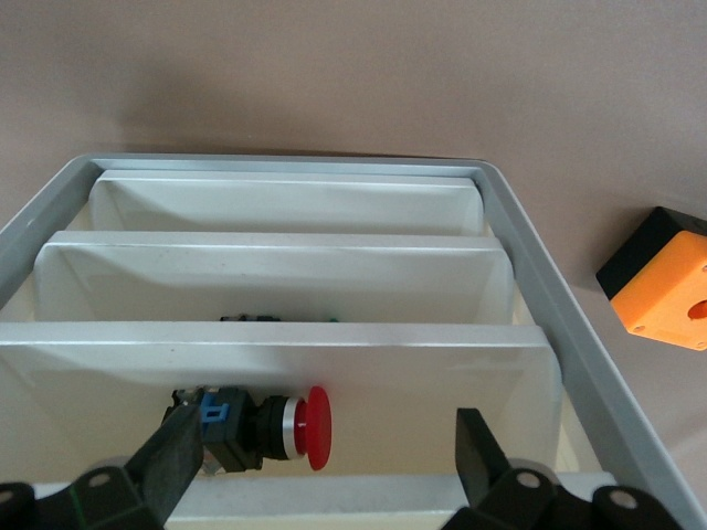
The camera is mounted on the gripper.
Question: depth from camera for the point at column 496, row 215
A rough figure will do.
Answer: 262 mm

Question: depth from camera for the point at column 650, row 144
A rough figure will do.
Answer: 286 mm

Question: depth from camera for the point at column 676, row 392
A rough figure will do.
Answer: 470 mm

